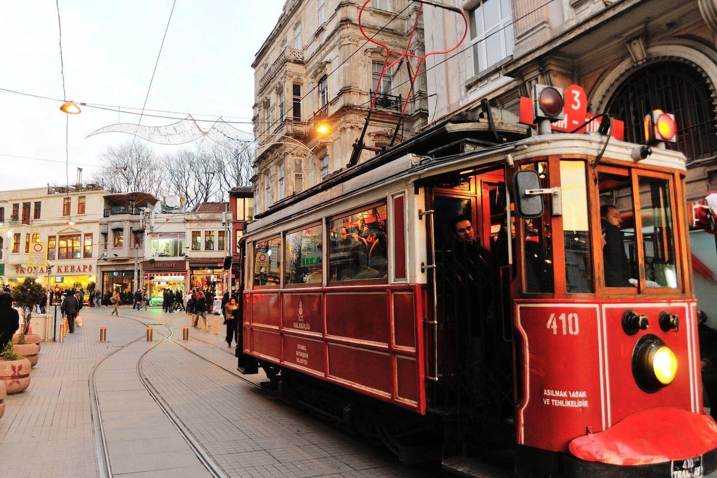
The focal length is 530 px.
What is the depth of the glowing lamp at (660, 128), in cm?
456.6
